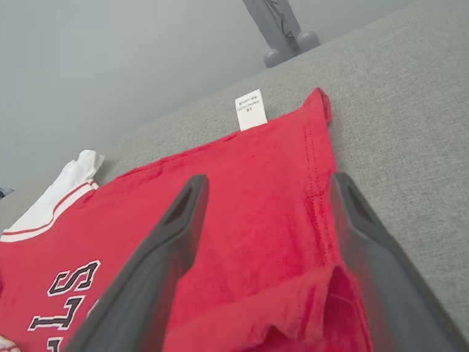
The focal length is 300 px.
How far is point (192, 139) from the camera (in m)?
0.31
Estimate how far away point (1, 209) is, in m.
0.50
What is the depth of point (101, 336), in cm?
5.5
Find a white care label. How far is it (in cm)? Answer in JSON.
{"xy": [250, 109], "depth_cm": 25.5}
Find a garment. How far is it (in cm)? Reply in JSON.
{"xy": [57, 240], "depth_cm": 30.2}
